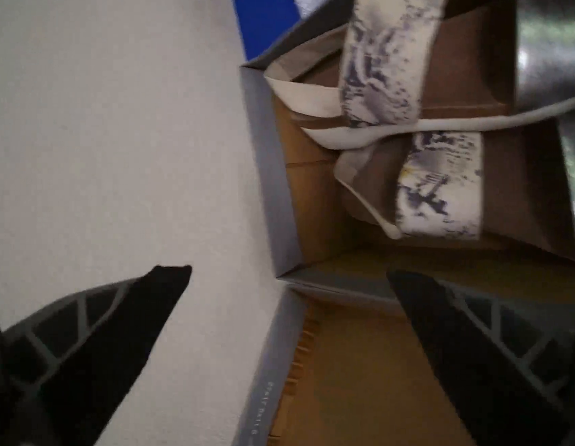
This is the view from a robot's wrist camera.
Input: So how far away from us is the spot at pixel x=151, y=89 in this picture (centimetres)? Format: JSON
Output: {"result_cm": 29.8}
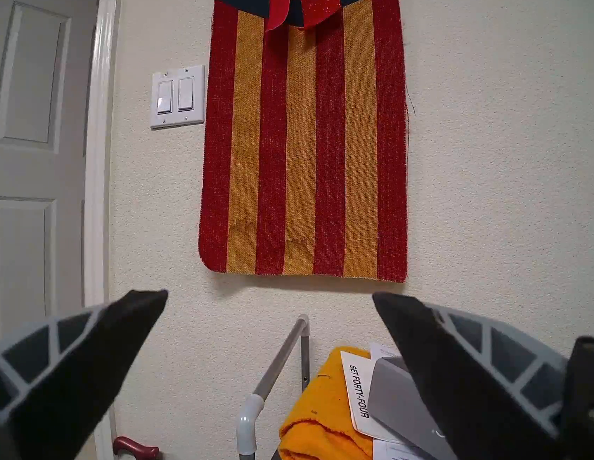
Input: So how far away from us is the spot at pixel x=89, y=142 in this picture (centimetres)? Format: JSON
Output: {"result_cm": 64.4}
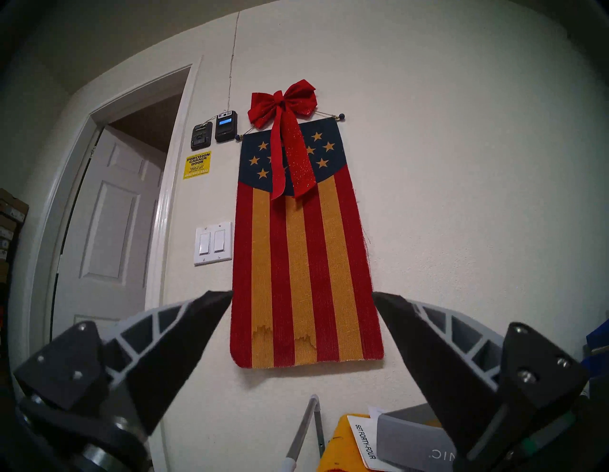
Input: So how far away from us is the spot at pixel x=419, y=90 in this picture (centimetres)? Format: JSON
Output: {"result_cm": 73.8}
